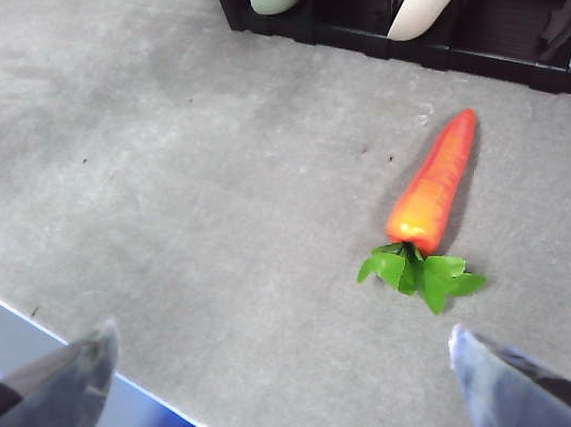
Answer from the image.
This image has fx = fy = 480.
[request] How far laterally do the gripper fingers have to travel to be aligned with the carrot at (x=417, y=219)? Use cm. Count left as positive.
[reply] -9.0
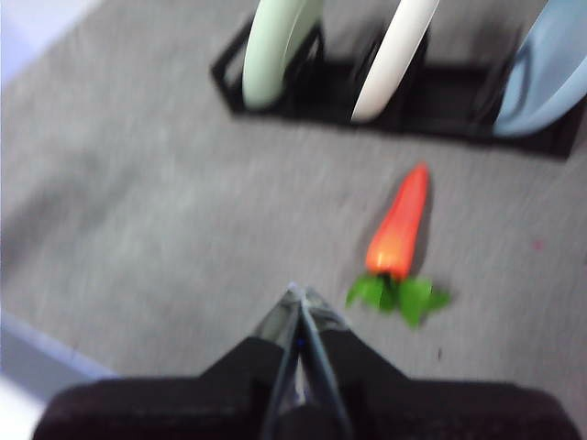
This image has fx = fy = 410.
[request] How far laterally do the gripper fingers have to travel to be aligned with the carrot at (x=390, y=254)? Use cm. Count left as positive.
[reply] -7.7
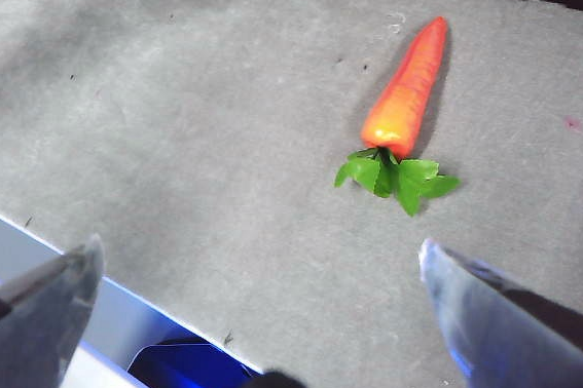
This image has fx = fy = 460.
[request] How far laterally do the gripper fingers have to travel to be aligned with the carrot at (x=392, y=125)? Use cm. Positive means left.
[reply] -9.1
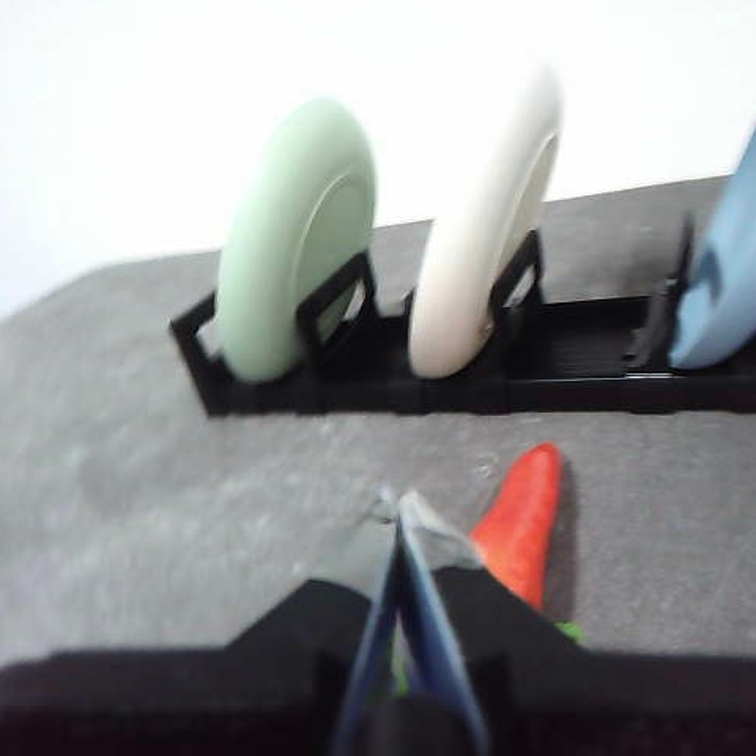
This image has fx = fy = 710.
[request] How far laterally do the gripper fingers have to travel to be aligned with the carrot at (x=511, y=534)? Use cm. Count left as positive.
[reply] -4.6
